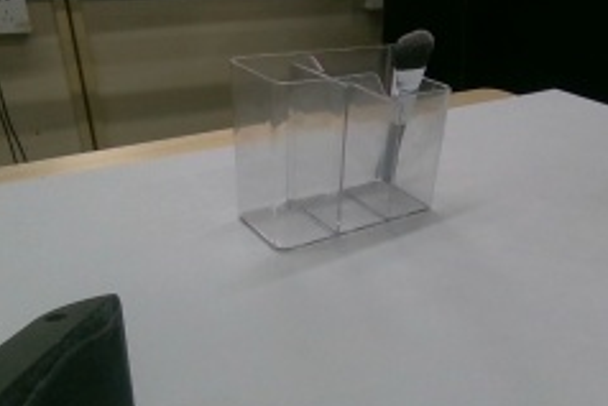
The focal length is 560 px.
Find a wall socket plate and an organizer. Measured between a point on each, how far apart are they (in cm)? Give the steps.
Wall socket plate: at (1, 14), depth ≈ 119.2 cm
Organizer: at (335, 144), depth ≈ 31.5 cm
Difference across the image ≈ 88.1 cm
Depth difference = 119.2 - 31.5 = 87.7 cm
Straight-line distance = sqrt(difference across the image^2 + depth difference^2) = sqrt(88.1^2 + 87.7^2) = 124.3 cm
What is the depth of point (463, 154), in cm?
49.2
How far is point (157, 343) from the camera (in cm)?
25.9
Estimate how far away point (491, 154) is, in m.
0.495
